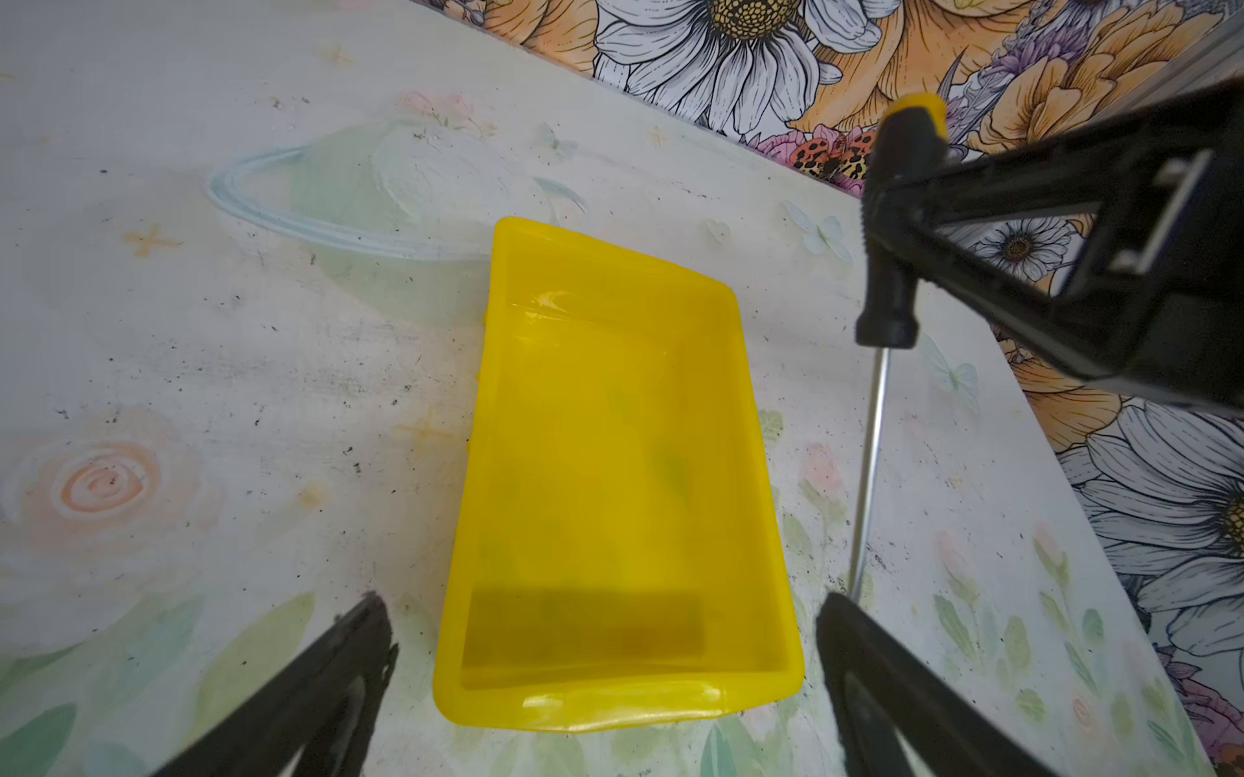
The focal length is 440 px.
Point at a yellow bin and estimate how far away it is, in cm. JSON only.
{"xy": [619, 610], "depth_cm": 26.6}
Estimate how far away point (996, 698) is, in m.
0.361
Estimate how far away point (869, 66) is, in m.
0.544
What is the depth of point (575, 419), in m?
0.310
